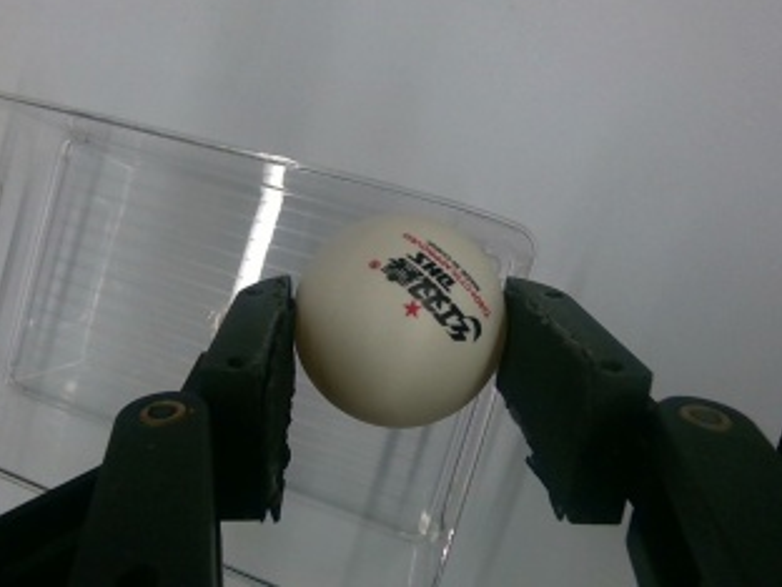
Q1. Distance of the white ball located at (399, 309) from the lens? Tell me briefly.
A1. The camera is 0.081 meters from the white ball located at (399, 309).

Q2. Find the true width of the white ball located at (399, 309). Tell me briefly.
A2. 0.033 meters or so.

